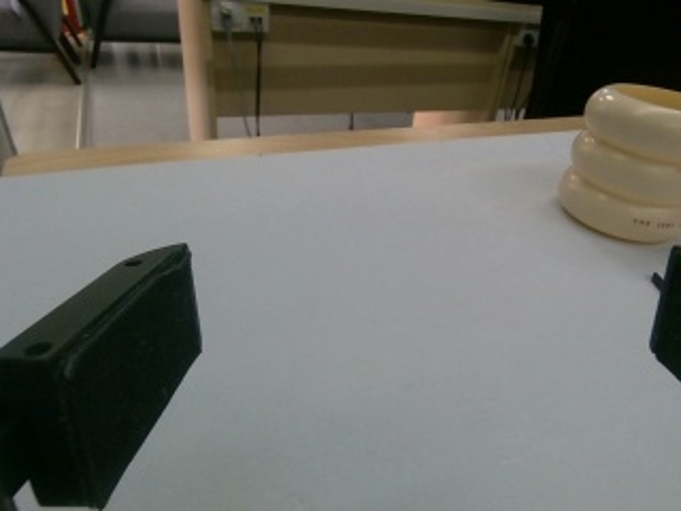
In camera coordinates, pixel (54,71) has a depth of 308.3 centimetres.
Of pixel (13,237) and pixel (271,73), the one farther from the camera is pixel (271,73).
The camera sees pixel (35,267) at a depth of 26.1 centimetres.
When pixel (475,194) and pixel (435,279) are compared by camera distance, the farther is pixel (475,194).
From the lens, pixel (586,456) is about 18.5 centimetres away.
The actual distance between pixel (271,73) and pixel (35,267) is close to 144.8 centimetres.
